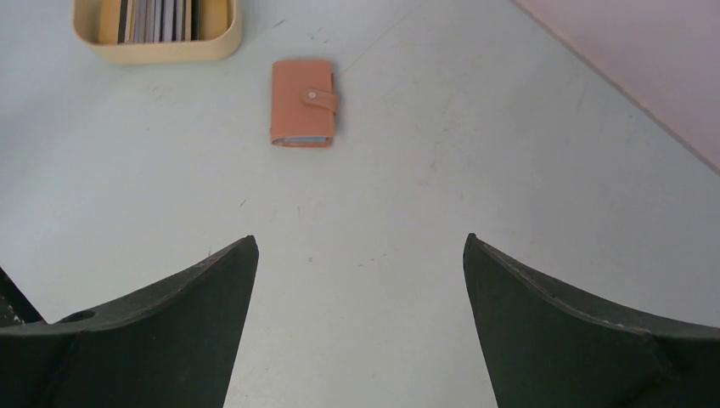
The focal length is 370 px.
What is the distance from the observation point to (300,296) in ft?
1.355

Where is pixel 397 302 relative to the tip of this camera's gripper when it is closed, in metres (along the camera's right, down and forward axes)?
(0.041, 0.095, 0.269)

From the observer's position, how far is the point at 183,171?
438mm

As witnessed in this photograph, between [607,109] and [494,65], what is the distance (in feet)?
0.541

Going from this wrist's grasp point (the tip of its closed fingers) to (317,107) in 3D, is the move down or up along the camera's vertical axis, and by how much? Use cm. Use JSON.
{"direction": "up", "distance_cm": 13.4}

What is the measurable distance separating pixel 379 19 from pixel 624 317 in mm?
515

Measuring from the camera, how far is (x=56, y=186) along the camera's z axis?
1.394 ft

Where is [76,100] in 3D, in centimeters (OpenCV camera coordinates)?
(-35.6, -12.9, 45.0)

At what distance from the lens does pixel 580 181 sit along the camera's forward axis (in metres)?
0.467

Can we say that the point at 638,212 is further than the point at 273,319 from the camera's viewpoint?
Yes

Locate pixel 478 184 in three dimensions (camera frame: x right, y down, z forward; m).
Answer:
(0.144, -0.025, 0.457)

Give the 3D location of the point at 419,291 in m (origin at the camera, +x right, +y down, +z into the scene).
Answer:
(0.065, 0.101, 0.423)

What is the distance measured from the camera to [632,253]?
1.473 feet

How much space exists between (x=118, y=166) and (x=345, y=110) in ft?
0.927

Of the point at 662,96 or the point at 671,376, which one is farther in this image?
the point at 662,96

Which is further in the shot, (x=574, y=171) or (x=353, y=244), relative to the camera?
(x=574, y=171)

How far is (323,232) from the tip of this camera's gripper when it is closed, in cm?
28.6

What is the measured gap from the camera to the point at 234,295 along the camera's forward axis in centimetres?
12.2

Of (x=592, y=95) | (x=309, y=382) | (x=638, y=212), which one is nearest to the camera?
(x=309, y=382)

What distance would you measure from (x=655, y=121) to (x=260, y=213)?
53.9 cm

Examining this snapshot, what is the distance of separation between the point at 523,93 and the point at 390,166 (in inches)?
8.35

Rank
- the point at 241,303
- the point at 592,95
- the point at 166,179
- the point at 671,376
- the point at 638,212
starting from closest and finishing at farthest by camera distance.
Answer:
the point at 671,376 < the point at 241,303 < the point at 166,179 < the point at 638,212 < the point at 592,95

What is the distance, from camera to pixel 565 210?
457mm

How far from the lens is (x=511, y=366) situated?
0.334 ft

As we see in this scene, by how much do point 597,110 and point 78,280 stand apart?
2.213 feet

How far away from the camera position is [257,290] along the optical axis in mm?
412

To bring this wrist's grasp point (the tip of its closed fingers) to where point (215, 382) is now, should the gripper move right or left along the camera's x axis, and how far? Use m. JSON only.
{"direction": "left", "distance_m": 0.042}
